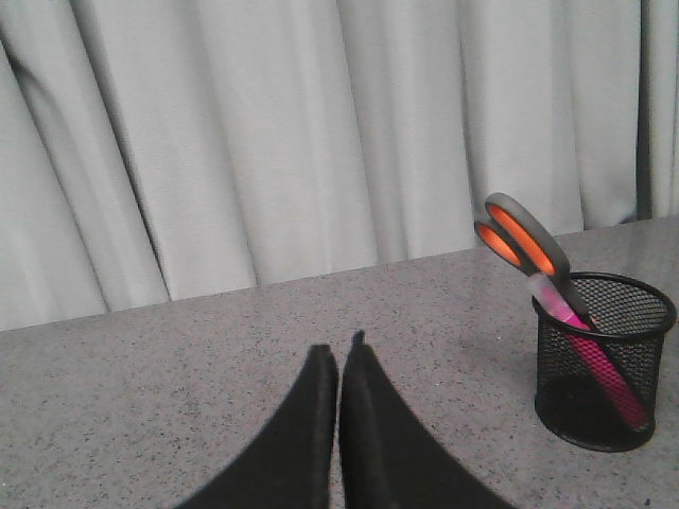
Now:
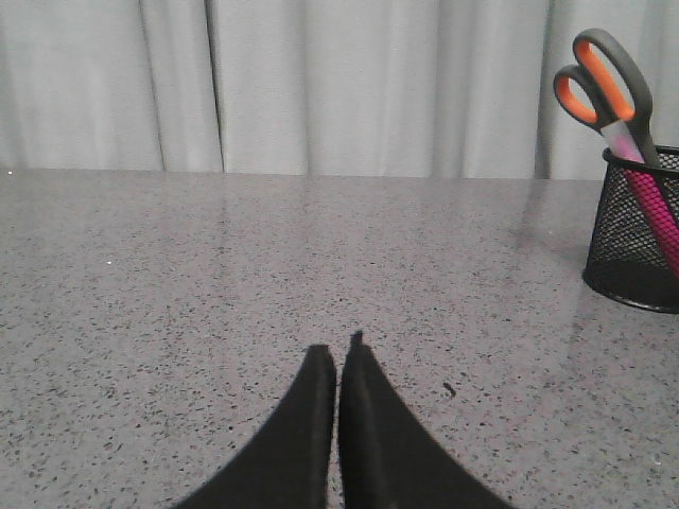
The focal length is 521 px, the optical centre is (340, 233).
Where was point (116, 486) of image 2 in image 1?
out of view
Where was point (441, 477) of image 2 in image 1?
on the gripper
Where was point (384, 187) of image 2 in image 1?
[334, 291]
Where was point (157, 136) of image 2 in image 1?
[94, 279]
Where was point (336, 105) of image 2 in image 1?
[273, 213]
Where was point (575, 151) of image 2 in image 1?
hidden
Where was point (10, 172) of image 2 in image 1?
out of view
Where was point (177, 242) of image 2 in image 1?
[129, 435]
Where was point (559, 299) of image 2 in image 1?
[515, 451]
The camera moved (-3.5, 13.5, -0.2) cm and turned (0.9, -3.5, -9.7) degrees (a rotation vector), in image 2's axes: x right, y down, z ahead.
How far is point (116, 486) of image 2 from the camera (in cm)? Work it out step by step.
Match in image 1: out of view, so can't triangulate
Depth ≈ 20.6 cm
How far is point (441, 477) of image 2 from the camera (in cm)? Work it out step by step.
Match in image 1: it moves with the camera, so can't triangulate
Depth ≈ 6.7 cm
